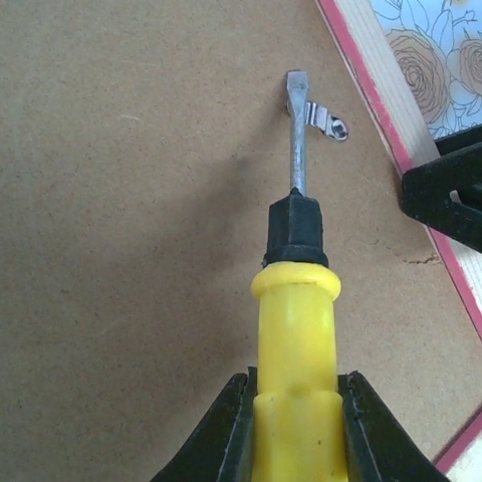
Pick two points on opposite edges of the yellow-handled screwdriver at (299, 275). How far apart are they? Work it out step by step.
Real span ≈ 1.7 cm
Opposite edges: (255, 276), (335, 275)
Span in the image = sqrt((335 - 255)^2 + (276 - 275)^2) = 80 px
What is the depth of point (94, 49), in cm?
10.5
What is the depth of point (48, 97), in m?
0.100
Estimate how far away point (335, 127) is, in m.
0.135
